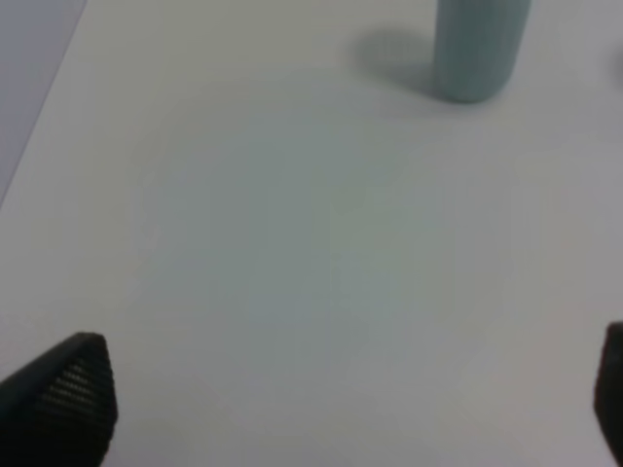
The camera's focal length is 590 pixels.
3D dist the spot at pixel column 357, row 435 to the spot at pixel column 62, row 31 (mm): 459
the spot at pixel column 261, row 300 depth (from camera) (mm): 371
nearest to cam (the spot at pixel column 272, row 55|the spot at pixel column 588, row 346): spot at pixel column 588, row 346
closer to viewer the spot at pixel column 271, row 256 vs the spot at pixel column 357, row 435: spot at pixel column 357, row 435
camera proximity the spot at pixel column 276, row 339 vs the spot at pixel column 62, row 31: spot at pixel column 276, row 339
